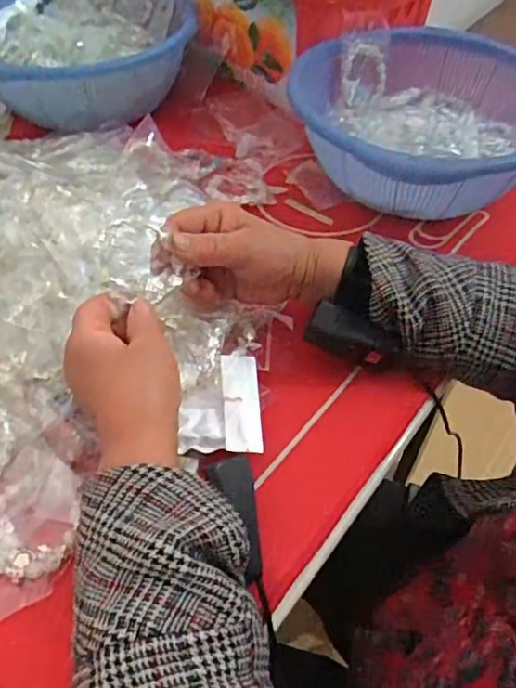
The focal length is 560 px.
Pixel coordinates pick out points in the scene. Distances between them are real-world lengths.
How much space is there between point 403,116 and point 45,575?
19.88 inches

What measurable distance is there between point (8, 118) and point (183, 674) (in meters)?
0.639

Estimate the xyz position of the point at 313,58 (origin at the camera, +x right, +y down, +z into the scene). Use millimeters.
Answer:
(55, -279, 564)

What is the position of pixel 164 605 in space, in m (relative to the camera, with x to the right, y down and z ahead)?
(-0.043, 0.121, 0.252)

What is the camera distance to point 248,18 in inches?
24.28

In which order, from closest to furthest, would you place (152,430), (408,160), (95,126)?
(152,430) → (408,160) → (95,126)

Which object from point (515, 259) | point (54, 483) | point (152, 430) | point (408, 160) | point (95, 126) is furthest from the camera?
point (515, 259)

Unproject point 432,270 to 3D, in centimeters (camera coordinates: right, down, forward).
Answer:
(12.6, -5.2, 40.1)

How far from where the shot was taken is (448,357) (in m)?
0.398

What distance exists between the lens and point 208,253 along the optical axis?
383 mm

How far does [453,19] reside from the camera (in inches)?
60.11

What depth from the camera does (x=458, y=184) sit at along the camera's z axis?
1.470 feet

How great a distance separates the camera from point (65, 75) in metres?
0.545

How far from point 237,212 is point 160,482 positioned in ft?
0.671

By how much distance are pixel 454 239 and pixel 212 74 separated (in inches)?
14.45

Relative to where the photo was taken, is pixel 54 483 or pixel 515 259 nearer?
pixel 54 483

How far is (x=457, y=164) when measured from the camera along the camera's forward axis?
1.453 ft

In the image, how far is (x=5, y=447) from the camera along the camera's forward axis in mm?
351

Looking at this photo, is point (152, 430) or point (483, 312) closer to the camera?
point (152, 430)

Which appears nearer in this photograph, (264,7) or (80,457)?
(80,457)

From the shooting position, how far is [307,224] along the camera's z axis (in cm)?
54.4

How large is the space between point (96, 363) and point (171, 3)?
0.523m

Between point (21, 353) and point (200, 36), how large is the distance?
0.477 metres
